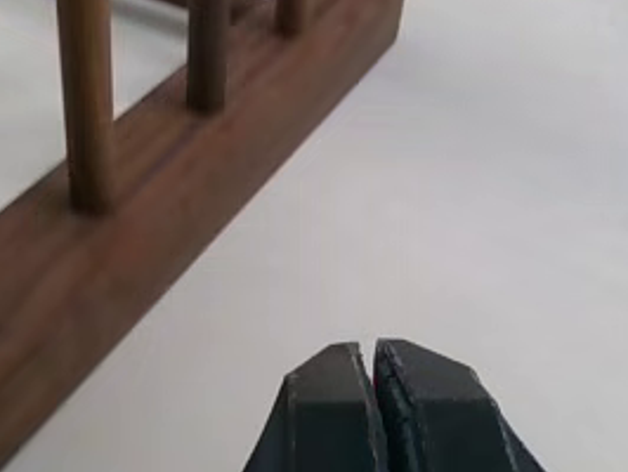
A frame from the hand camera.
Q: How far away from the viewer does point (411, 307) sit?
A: 17.8 centimeters.
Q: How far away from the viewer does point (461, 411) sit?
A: 7.8 centimeters.
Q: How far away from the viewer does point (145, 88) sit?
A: 22.0 centimeters.
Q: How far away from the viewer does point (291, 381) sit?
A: 8.5 centimeters.
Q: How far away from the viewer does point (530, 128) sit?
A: 22.8 centimeters.
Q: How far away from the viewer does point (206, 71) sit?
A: 17.8 centimeters.
